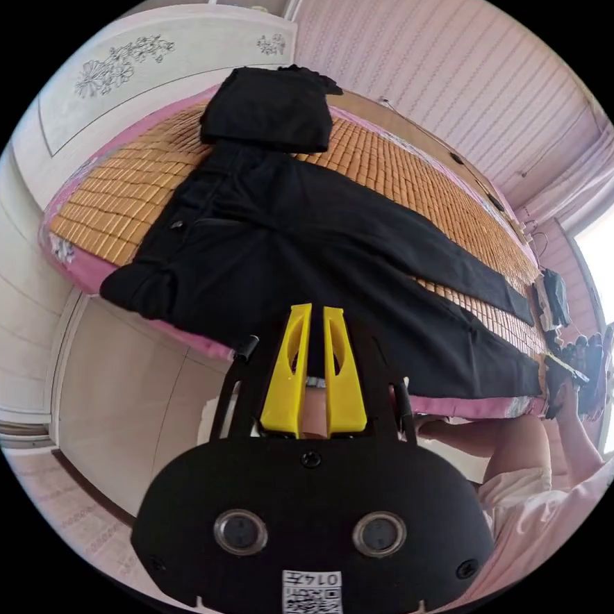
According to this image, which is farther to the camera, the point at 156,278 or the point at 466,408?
the point at 466,408

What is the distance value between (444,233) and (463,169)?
953 millimetres

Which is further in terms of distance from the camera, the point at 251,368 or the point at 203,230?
the point at 203,230

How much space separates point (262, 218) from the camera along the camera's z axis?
22.8cm

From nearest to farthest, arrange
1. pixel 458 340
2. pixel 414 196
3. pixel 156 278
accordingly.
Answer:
pixel 156 278
pixel 458 340
pixel 414 196

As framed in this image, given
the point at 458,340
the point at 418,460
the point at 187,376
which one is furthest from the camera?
the point at 187,376

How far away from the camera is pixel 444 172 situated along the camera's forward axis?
1.862ft

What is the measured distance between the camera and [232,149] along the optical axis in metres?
0.26

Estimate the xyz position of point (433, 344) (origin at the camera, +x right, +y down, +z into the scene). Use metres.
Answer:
(0.175, 0.052, 0.234)

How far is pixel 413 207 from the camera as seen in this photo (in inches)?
14.47

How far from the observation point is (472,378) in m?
0.23

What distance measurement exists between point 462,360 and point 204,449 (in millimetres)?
341

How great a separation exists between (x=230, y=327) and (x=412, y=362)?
223mm

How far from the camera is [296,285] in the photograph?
0.22 meters

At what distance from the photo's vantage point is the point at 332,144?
1.251ft

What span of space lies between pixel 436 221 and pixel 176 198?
52.6 cm

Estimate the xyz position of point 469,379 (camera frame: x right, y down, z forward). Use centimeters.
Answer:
(25.4, 11.6, 23.0)

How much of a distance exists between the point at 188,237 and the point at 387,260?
0.856 ft

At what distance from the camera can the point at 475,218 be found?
484 mm

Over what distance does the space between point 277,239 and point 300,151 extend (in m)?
0.21

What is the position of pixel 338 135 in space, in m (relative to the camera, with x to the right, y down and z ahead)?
(0.082, -0.484, 0.418)

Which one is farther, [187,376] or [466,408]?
[187,376]

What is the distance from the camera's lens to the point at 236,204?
227mm
